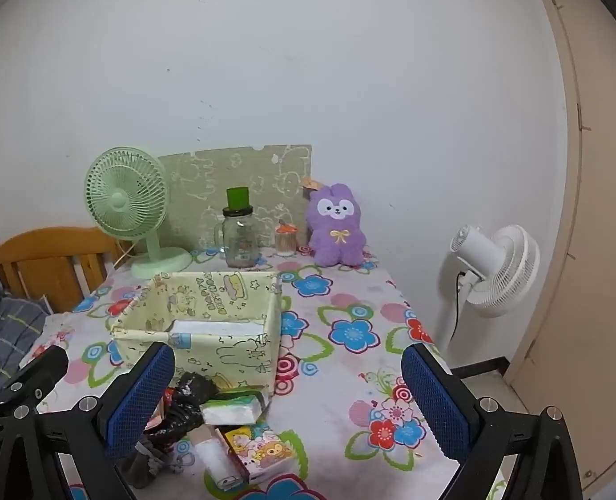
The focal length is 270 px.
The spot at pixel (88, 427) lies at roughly 1.7 inches from the camera.
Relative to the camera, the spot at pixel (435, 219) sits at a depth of 31.3 inches.
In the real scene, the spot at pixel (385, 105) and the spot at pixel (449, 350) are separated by 38.5 inches, point to point.
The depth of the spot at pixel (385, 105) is 26.3 inches.
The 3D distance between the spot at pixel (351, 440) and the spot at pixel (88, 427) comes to 10.6 inches.
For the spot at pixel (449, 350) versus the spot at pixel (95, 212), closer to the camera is the spot at pixel (95, 212).
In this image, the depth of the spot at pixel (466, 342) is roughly 39.8 inches.
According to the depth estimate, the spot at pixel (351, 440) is 9.4 inches from the camera.
